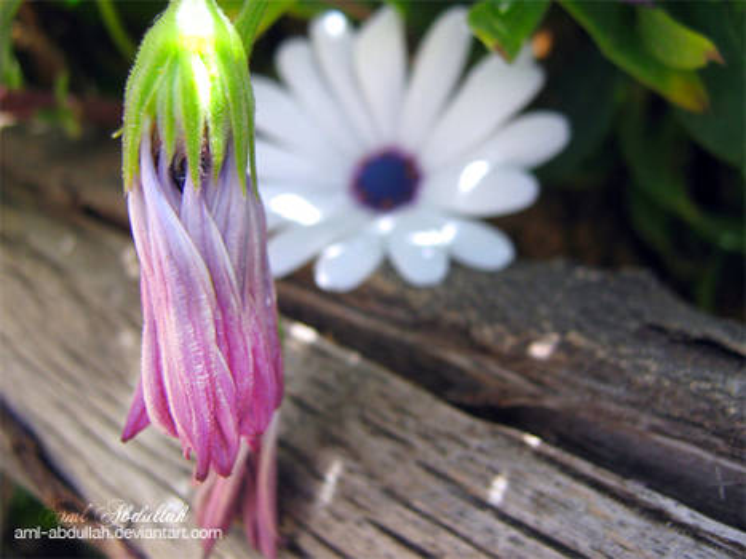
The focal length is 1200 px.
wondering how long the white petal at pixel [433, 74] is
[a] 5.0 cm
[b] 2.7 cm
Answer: b
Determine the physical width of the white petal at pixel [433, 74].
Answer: 0.8 cm
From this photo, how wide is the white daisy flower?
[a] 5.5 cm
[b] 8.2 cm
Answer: a
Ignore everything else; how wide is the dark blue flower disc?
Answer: 1.2 cm
